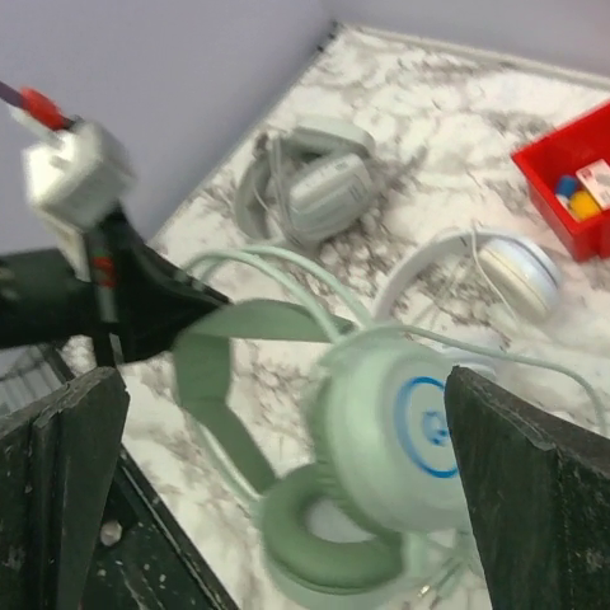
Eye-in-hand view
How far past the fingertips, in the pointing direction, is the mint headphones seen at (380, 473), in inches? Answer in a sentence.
The fingertips would draw level with the mint headphones seen at (380, 473) after a forward move of 0.8 inches.
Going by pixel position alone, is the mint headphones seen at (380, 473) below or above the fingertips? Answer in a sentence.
In the image, the mint headphones seen at (380, 473) is below the fingertips.
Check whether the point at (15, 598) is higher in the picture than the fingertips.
No.
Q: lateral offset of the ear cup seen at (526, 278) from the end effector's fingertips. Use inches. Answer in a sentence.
Taken left-right from the claw, the ear cup seen at (526, 278) is located 8.3 inches to the right.
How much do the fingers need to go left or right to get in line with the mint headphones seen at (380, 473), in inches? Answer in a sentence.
Measured sideways from the fingers, the position of the mint headphones seen at (380, 473) is 1.6 inches to the right.
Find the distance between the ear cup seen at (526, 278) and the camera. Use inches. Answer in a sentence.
From where the picture was taken, the ear cup seen at (526, 278) is about 19.8 inches away.
